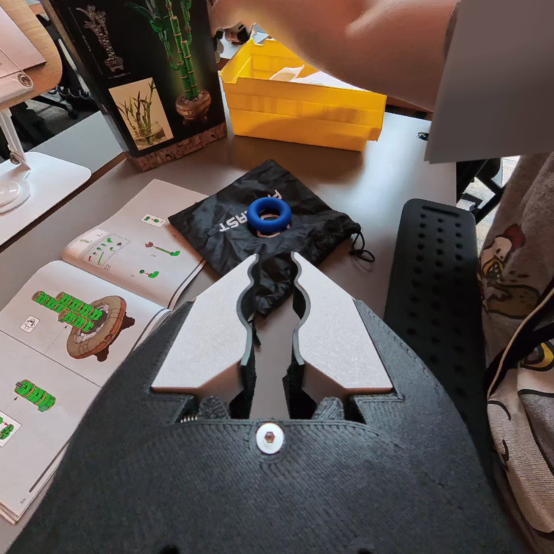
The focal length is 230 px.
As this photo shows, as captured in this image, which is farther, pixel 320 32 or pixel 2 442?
pixel 320 32

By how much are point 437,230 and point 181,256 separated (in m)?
0.36

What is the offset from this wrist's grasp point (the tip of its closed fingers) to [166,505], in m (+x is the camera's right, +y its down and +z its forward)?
(-0.019, 0.055, -0.111)

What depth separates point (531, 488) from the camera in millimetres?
172

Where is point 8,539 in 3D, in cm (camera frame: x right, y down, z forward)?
(-20.3, 19.8, 17.6)

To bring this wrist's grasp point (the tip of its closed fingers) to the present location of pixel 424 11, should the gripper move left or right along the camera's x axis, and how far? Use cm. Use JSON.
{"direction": "right", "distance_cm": 16.1}

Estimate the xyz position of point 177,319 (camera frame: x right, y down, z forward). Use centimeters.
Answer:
(-3.7, 1.6, 8.7)

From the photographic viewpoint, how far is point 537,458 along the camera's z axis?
0.575 feet

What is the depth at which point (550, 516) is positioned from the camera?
16.5 centimetres

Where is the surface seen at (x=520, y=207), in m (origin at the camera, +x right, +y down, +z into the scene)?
(0.244, -0.070, 0.233)

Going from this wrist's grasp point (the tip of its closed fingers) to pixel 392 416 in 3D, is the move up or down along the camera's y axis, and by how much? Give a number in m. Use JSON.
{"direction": "down", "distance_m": 0.049}

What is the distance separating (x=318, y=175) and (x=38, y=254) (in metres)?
0.44

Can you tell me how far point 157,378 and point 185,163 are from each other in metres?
0.46

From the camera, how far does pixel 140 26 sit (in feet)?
0.98

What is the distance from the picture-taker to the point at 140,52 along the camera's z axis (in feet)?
1.03

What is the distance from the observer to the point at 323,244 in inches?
12.15

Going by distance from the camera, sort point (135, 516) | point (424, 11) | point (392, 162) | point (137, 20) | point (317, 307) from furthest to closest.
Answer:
point (392, 162)
point (137, 20)
point (424, 11)
point (317, 307)
point (135, 516)

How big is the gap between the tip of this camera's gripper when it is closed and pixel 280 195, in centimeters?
25.4

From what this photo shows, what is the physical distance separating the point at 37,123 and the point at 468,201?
9.369 feet

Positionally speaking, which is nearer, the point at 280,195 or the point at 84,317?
the point at 84,317

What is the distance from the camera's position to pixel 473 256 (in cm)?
30.7

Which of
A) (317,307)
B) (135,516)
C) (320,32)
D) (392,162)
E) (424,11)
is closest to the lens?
(135,516)

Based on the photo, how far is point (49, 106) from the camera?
1.92 meters

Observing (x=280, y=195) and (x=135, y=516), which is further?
(x=280, y=195)

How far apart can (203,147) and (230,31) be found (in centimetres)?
23.0

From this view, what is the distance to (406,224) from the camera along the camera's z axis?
340 millimetres

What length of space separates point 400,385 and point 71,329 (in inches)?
12.80
